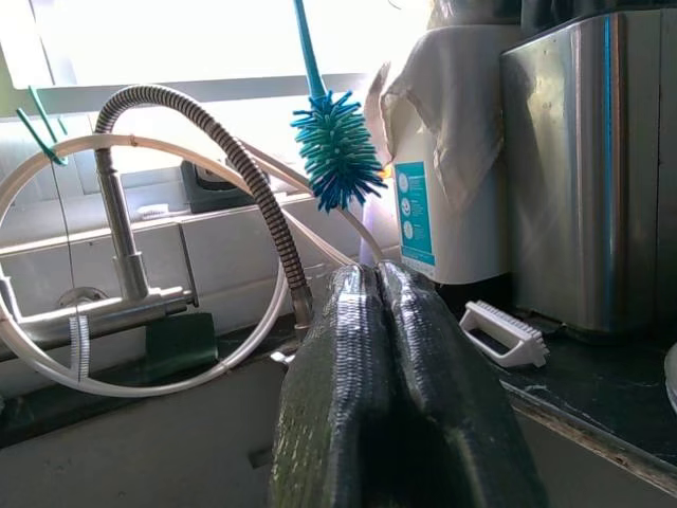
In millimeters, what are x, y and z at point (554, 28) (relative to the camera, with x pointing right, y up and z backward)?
(155, 162, -293)

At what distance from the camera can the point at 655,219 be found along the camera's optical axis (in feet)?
0.97

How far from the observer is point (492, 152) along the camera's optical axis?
0.36 meters

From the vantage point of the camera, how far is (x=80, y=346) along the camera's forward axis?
31.0cm

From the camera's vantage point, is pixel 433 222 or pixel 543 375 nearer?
pixel 543 375

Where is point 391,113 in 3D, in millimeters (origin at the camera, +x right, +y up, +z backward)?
(51, 131, -386)

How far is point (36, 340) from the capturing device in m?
0.33

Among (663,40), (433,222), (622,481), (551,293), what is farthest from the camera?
(433,222)

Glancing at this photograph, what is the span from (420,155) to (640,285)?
8.12 inches

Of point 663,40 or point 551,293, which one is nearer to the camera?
point 663,40

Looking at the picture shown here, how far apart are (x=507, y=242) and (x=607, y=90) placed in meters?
0.15

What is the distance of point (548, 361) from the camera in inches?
11.83

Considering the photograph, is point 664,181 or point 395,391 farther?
point 664,181

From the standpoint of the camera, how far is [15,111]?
1.121ft

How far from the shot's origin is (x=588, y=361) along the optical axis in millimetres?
293

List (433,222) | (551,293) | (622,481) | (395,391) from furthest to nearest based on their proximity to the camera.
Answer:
(433,222) > (551,293) > (622,481) > (395,391)

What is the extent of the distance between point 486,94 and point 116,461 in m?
0.44

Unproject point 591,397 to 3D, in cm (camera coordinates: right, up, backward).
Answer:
(15.7, -8.7, -25.5)

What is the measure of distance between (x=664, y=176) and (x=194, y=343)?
0.40m

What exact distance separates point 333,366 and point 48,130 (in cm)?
38.6

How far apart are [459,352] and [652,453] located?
0.22 meters

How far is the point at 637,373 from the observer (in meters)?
0.27

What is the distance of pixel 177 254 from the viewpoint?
382mm
